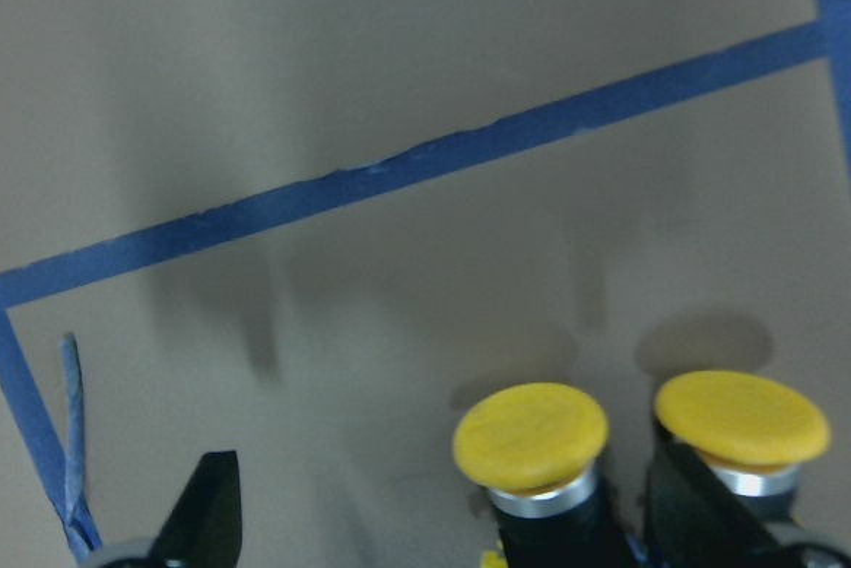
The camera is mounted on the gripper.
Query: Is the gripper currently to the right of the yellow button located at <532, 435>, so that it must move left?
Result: No
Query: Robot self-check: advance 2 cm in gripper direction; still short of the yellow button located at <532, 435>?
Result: No
